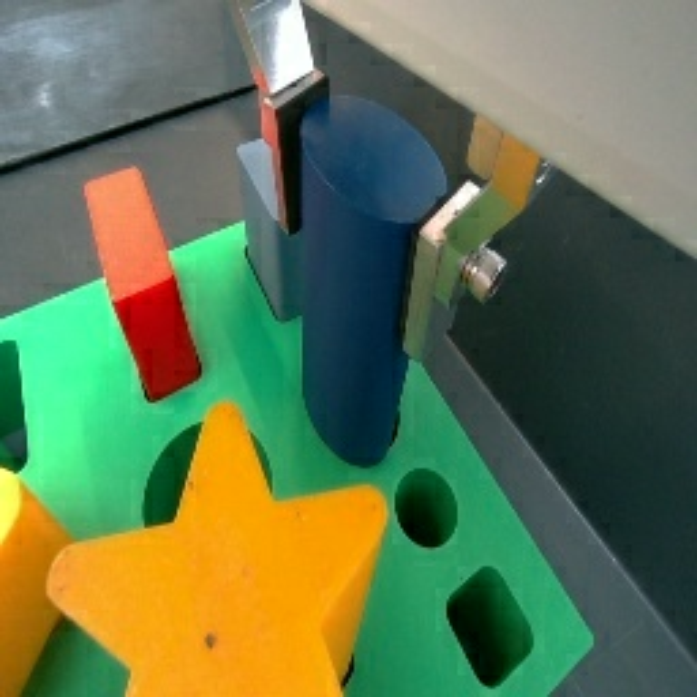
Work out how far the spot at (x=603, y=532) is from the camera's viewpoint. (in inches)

8.9 inches

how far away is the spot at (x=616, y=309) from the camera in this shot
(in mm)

206 millimetres

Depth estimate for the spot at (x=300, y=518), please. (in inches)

2.9 inches

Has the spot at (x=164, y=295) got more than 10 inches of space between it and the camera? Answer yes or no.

No

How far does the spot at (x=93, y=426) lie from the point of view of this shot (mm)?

189 millimetres

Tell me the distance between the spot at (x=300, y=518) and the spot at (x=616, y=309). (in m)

0.197 metres

